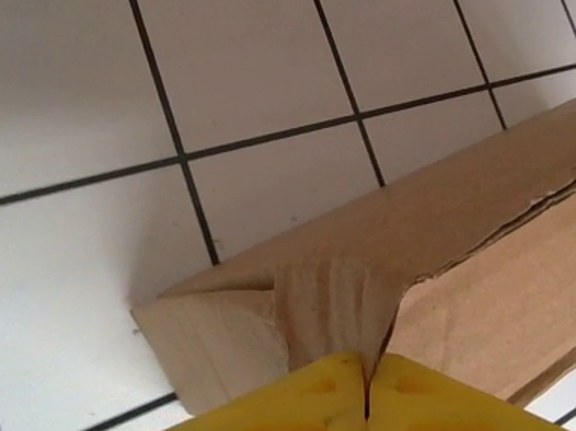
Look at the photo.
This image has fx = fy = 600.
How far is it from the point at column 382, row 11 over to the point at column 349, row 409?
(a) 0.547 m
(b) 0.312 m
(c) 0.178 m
b
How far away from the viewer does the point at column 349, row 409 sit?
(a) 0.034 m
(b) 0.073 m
b
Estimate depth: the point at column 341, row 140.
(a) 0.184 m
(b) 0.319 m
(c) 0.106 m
b
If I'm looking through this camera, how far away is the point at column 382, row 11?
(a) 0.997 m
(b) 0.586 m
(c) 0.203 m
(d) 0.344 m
d
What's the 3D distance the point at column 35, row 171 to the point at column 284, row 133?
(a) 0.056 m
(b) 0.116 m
b
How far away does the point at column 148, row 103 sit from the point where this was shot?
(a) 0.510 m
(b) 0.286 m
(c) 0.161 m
b
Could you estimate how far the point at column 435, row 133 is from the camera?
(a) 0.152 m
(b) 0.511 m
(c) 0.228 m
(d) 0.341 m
d
